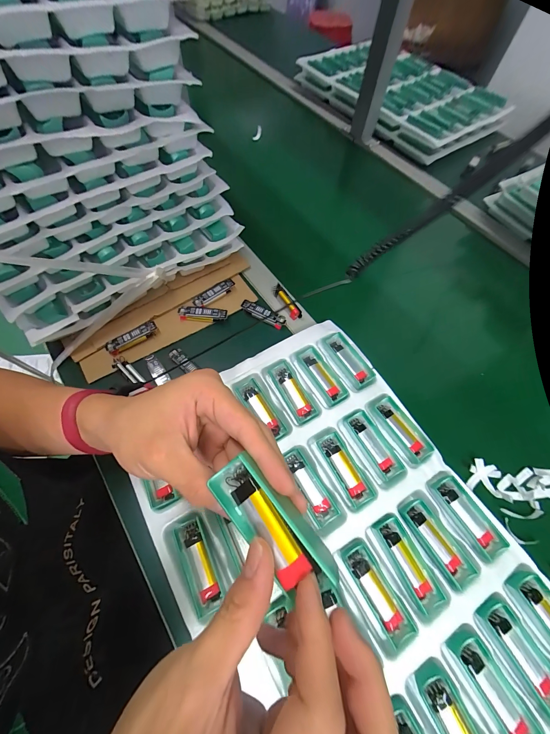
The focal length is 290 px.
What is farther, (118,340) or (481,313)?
(481,313)

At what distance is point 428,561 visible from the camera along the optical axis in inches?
11.43

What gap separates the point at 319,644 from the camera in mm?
118

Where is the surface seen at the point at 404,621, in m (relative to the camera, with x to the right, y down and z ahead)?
(0.121, 0.238, 0.268)

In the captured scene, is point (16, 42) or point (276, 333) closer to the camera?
point (16, 42)

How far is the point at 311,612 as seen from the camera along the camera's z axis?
12.6 centimetres

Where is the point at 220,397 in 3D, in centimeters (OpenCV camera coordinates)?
(-3.4, 1.9, 17.8)

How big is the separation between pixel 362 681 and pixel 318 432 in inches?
9.13

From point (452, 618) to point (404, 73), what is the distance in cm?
106.3

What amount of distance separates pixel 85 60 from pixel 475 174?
741 millimetres

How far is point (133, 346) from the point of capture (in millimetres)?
395

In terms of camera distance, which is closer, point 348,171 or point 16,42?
point 16,42

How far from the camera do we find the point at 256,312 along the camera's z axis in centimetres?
42.5

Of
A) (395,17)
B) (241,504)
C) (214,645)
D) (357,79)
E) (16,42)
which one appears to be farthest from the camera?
(357,79)

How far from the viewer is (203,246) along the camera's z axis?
1.374 feet

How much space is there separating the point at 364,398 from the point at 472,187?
2.065 ft

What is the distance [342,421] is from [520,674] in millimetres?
265

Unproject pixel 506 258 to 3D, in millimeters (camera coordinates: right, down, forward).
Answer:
(519, -243, 645)

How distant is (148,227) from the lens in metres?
0.372

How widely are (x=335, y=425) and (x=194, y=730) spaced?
0.898 ft

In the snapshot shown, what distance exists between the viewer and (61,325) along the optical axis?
354mm

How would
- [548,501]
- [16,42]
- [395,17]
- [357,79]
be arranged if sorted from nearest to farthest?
[16,42] < [548,501] < [395,17] < [357,79]

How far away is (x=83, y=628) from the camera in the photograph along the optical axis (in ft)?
0.725
